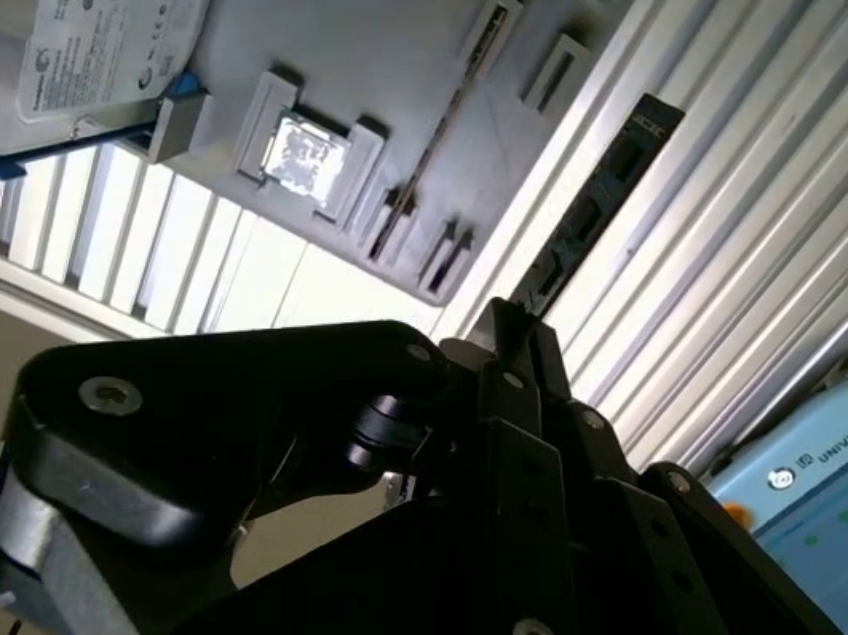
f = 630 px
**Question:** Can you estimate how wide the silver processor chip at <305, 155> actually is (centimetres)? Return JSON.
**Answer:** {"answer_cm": 3.7}

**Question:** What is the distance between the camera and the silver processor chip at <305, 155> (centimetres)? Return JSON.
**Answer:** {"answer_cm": 31.5}

